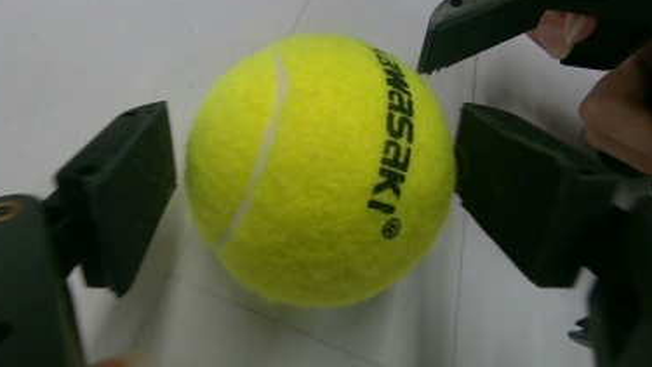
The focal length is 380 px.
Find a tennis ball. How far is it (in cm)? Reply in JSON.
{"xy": [320, 162], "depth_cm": 6.7}
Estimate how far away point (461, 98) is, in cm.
18.3
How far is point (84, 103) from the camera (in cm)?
12.4
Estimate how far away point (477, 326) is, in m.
0.13
